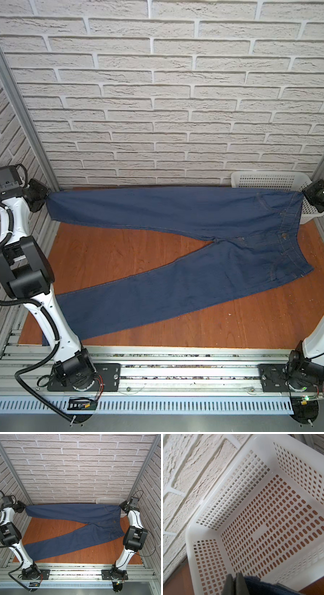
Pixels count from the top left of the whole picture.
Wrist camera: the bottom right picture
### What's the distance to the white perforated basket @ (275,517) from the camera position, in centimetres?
31cm.

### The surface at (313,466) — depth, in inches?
7in or so.

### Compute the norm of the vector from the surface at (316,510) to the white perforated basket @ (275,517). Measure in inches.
About 4in, straight-line.

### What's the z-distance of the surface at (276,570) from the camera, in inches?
The camera is 11in from the surface at (276,570).

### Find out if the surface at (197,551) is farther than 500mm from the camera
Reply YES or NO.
NO

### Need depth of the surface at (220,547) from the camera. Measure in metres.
Depth: 0.39m.

